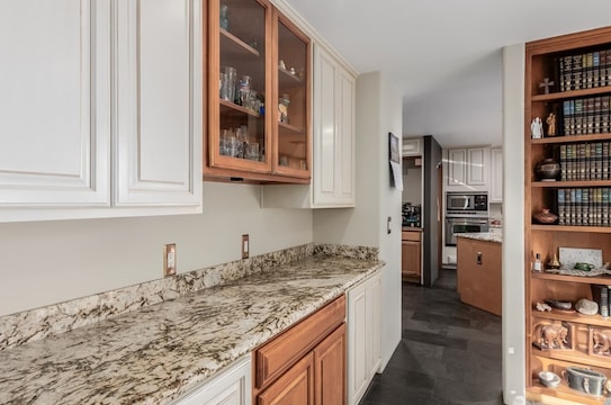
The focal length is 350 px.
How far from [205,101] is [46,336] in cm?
96

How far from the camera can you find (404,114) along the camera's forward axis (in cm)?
420

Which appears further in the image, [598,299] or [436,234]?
[436,234]

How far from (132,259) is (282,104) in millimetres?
1104

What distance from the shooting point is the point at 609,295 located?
7.67ft

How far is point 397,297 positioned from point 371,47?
2.18 metres

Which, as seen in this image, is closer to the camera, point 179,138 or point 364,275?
point 179,138

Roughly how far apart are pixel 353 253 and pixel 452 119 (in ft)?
8.74

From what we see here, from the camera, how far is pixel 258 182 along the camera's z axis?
2.13m

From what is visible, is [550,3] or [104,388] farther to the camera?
[550,3]

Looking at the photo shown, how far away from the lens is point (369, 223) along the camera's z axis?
2.76m

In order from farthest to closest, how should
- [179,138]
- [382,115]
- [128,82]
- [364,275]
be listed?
[382,115], [364,275], [179,138], [128,82]

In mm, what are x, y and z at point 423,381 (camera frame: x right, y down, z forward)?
(878, 1339, 2663)

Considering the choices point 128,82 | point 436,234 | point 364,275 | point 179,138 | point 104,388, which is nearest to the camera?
point 104,388

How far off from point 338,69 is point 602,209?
6.35 feet

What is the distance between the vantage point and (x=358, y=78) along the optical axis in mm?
2839

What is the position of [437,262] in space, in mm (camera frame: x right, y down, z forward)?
(2252, 1032, 6130)

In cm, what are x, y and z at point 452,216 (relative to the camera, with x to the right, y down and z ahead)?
(275, 26, 668)

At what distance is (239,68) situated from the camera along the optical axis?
1.59 meters

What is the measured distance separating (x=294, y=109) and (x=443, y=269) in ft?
19.1

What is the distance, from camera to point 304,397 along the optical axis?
1586mm

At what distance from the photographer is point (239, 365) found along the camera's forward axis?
114 centimetres

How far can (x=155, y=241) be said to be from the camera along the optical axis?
149 centimetres
